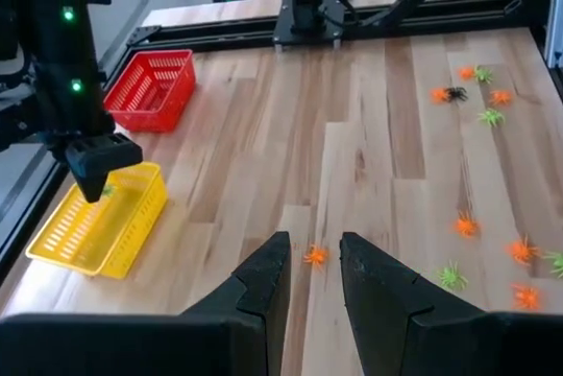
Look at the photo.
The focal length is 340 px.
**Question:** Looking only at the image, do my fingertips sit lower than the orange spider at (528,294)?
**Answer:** no

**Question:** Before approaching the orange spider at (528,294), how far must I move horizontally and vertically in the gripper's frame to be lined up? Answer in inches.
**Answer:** 8.9 inches right, 6.0 inches down

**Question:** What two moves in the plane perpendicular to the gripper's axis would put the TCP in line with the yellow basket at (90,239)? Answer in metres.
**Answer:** 0.278 metres left, 0.161 metres down

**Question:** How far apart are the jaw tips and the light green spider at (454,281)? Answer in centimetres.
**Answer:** 29.8 centimetres

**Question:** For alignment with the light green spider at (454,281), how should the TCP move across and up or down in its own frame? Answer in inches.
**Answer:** 6.3 inches right, 6.0 inches down

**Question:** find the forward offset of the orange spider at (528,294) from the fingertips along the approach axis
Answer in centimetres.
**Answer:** 17.9 centimetres

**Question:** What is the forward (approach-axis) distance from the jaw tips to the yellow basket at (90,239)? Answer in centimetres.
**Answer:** 30.6 centimetres

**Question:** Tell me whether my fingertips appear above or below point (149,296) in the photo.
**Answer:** above

